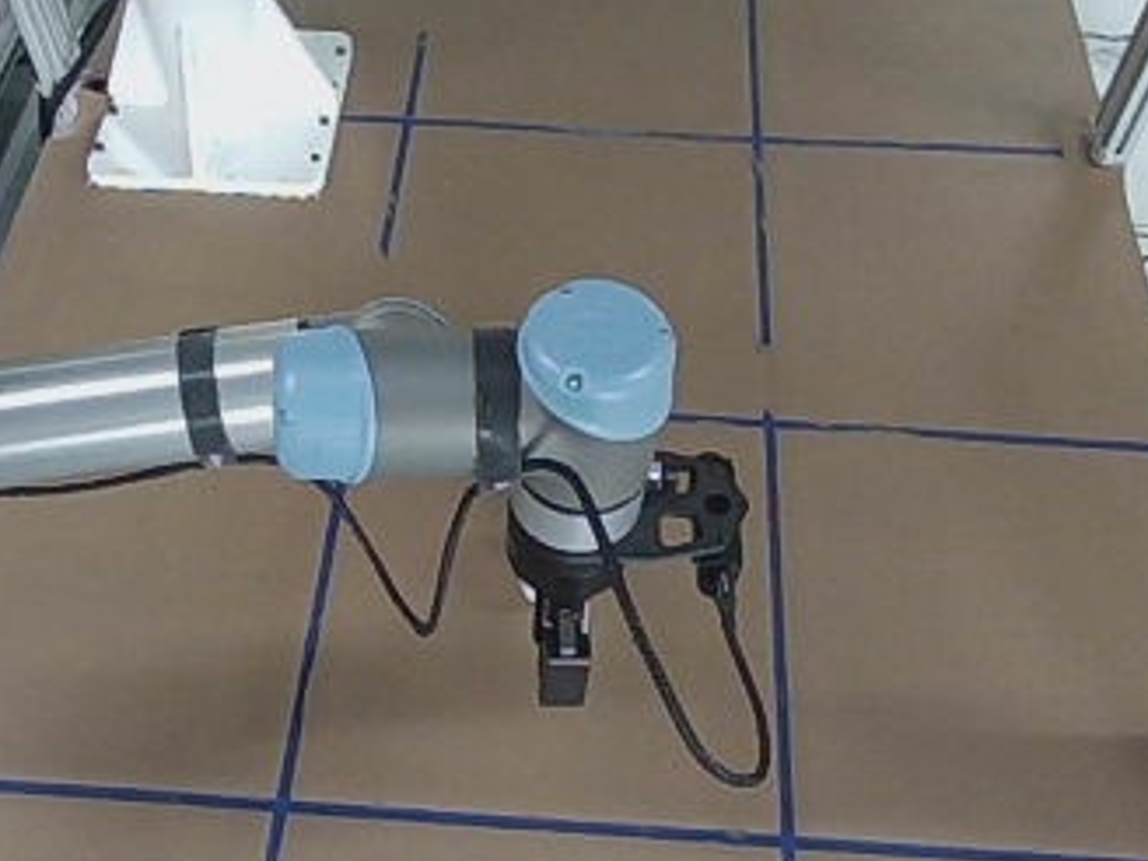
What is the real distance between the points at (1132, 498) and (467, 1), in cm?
97.6
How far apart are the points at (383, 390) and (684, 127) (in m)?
0.969
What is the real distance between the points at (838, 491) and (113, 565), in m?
0.659
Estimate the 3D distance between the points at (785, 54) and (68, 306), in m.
0.882
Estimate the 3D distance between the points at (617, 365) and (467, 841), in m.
0.544
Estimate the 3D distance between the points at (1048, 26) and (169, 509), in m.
1.193
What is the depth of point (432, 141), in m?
1.463
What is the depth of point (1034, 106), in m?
1.505
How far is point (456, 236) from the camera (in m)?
1.382
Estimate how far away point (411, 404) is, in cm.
61.2
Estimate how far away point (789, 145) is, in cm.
146.5
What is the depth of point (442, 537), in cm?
115.9
